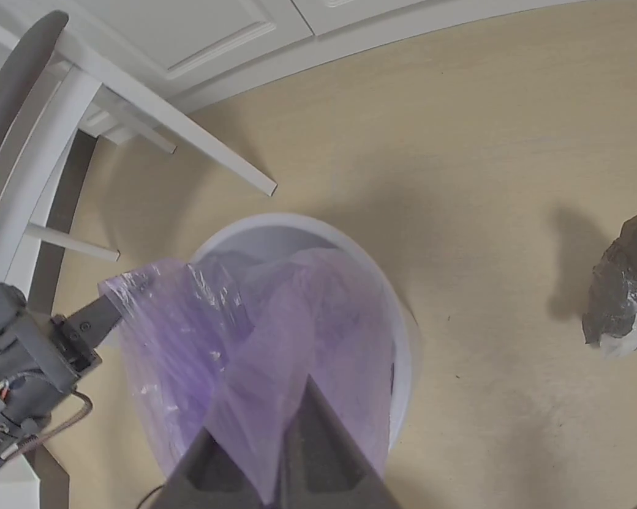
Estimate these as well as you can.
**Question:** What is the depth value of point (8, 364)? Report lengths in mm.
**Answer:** about 143 mm

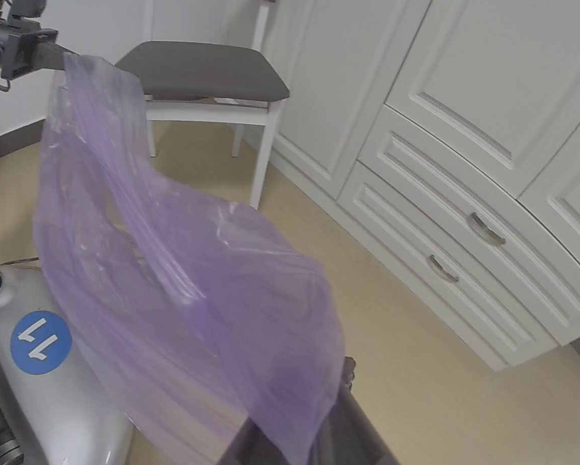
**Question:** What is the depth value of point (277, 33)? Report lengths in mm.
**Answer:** about 744 mm

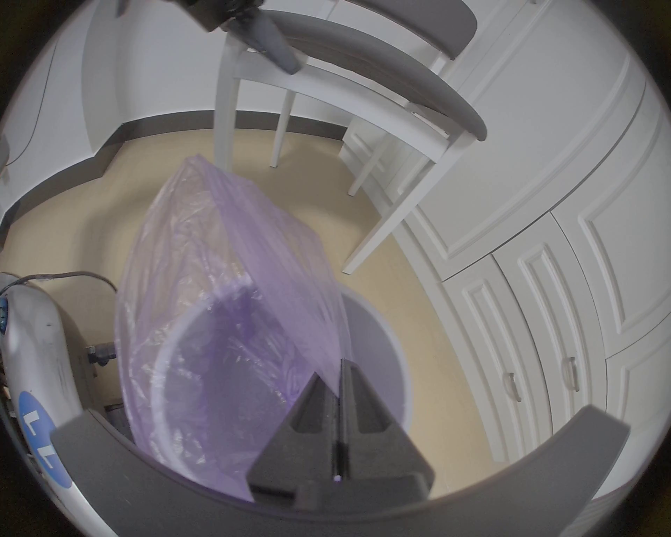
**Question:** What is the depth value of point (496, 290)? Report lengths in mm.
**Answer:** about 383 mm

